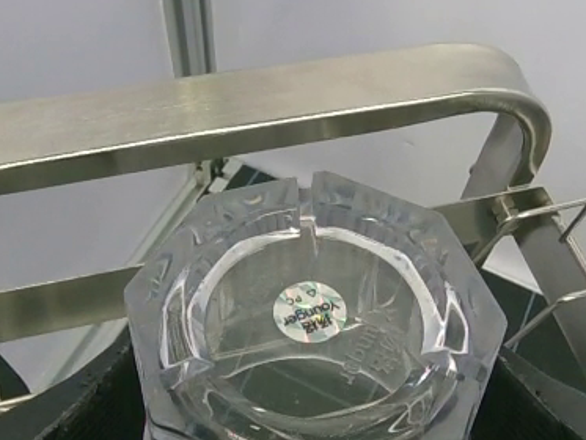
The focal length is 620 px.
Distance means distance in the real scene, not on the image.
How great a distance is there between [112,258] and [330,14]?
0.973 feet

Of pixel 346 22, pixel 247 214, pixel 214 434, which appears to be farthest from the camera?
pixel 346 22

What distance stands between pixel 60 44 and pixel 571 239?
1.188 ft

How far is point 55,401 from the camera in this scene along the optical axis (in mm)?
102

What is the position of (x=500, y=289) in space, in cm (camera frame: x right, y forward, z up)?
(20.8, 60.4, -7.0)

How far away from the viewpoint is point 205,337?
0.108 meters

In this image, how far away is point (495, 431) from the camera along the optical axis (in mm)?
116

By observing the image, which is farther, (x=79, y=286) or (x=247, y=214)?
(x=79, y=286)

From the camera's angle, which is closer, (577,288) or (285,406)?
(285,406)

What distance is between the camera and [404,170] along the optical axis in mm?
583

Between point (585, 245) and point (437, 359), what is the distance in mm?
500

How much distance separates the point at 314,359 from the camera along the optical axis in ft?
0.356

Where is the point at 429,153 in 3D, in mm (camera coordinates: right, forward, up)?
(122, 552, 59)

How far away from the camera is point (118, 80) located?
0.503m

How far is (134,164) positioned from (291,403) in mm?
69

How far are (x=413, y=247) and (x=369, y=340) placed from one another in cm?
2.1

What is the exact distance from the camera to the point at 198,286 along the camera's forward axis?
11.2cm

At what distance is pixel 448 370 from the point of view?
0.104 metres

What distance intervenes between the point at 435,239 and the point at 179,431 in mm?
60

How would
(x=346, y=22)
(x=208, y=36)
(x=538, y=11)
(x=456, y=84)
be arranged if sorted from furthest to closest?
(x=208, y=36) > (x=346, y=22) > (x=538, y=11) > (x=456, y=84)

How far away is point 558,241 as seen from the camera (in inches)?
7.56

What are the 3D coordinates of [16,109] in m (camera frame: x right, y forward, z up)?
(-0.063, 0.145, 0.025)
